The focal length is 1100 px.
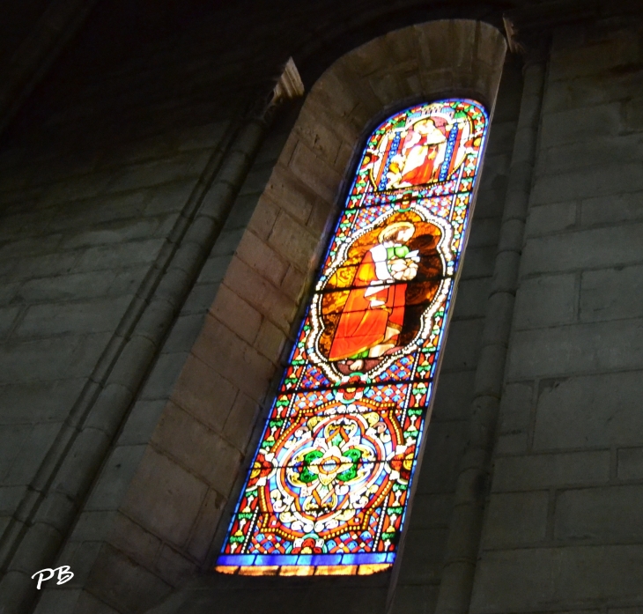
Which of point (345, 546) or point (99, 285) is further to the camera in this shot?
point (99, 285)

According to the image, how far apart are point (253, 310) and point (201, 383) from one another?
726 mm

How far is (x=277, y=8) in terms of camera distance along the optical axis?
9023mm

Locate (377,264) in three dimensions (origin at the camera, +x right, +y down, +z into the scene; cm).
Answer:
(35, -27, 689)

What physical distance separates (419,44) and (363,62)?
17.2 inches

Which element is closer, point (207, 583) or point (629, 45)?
point (207, 583)

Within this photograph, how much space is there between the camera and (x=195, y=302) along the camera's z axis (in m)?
6.35

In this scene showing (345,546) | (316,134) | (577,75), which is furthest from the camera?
(316,134)

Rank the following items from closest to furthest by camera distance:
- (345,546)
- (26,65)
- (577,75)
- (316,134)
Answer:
(345,546)
(577,75)
(316,134)
(26,65)

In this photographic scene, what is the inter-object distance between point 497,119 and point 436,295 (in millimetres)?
1181

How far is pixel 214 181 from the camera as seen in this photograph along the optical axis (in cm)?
729

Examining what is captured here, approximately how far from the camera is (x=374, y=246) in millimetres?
7059

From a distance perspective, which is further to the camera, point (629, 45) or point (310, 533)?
point (629, 45)

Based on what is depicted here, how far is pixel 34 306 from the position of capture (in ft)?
22.0

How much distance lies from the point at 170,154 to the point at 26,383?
2275mm

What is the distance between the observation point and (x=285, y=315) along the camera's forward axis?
6734mm

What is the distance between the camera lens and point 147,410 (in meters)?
5.72

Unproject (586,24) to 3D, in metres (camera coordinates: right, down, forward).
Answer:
(1.68, -1.80, 6.98)

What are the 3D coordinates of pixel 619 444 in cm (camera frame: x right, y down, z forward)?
(114, 53, 421)

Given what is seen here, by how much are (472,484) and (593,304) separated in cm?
108

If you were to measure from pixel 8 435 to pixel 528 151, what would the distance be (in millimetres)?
3218

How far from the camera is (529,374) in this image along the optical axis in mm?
4641

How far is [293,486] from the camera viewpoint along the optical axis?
5668mm
